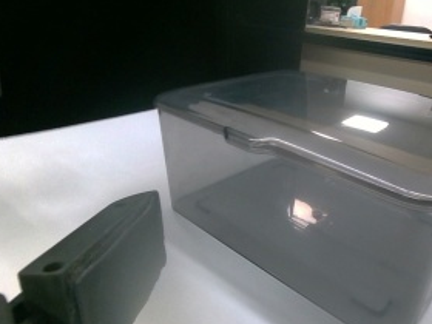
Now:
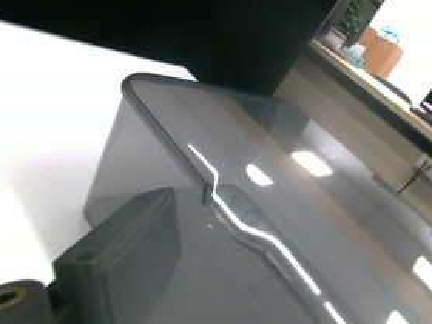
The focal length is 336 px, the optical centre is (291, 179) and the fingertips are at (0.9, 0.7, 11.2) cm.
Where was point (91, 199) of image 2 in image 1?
[175, 200]
